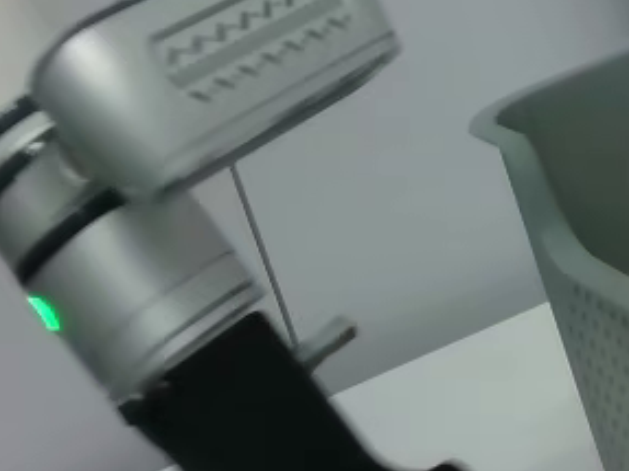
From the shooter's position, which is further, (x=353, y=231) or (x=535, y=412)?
(x=353, y=231)

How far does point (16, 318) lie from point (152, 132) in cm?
44.7

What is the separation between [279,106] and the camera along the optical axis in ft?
1.191

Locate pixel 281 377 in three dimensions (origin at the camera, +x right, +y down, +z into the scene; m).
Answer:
(-0.010, 0.043, 0.399)

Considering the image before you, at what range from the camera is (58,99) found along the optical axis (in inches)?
14.01

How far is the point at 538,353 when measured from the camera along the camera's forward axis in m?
0.752

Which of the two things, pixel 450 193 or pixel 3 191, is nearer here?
pixel 3 191

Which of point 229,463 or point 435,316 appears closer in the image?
point 229,463

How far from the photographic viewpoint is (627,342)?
1.305 ft

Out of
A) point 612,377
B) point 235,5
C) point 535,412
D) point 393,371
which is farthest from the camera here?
point 393,371

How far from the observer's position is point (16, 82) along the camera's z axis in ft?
1.323

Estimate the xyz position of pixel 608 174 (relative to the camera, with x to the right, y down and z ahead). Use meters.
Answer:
(0.112, -0.023, 0.505)

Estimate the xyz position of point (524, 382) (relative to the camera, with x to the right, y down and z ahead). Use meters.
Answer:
(0.115, 0.080, 0.723)

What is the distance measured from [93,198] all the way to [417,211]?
0.451 meters

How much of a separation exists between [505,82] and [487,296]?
137 millimetres

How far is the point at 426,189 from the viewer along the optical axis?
0.822m

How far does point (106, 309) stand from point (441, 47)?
456 millimetres

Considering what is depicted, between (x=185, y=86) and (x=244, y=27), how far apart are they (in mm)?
25

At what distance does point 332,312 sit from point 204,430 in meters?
0.436

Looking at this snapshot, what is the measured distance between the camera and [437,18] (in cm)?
80.0

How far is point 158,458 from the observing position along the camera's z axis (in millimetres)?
805

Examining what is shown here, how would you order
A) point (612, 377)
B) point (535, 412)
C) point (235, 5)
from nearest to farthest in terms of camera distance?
point (235, 5), point (612, 377), point (535, 412)

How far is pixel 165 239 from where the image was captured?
39.7 centimetres
